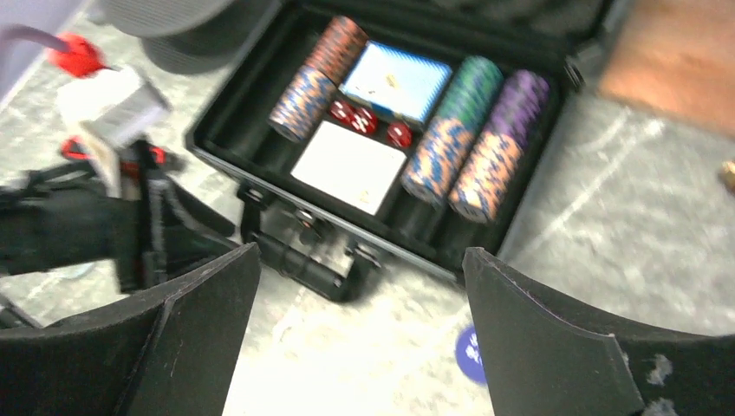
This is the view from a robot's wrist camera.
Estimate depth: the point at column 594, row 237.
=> 32 centimetres
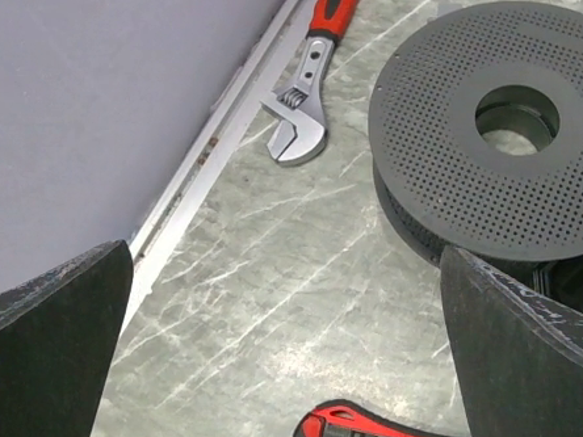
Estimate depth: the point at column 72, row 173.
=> 41 centimetres
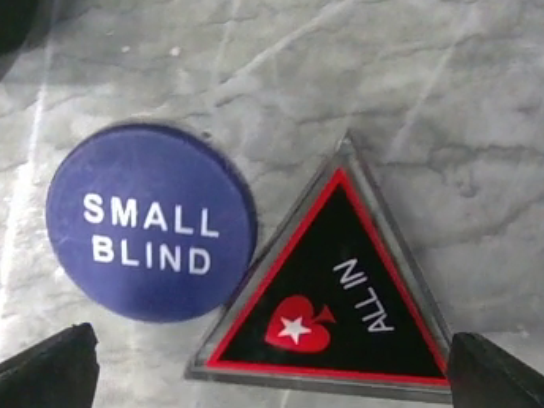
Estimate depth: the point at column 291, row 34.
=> 14 centimetres
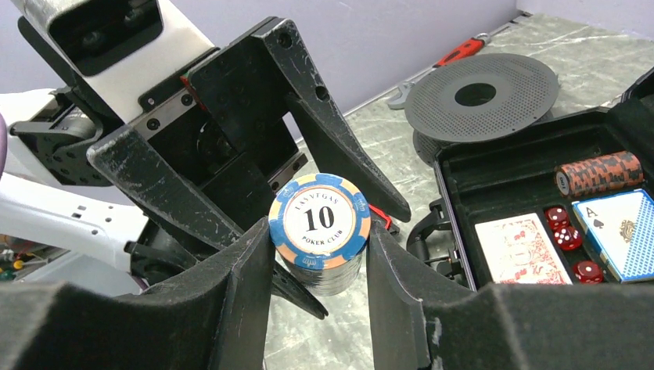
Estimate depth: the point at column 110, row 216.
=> 38 centimetres
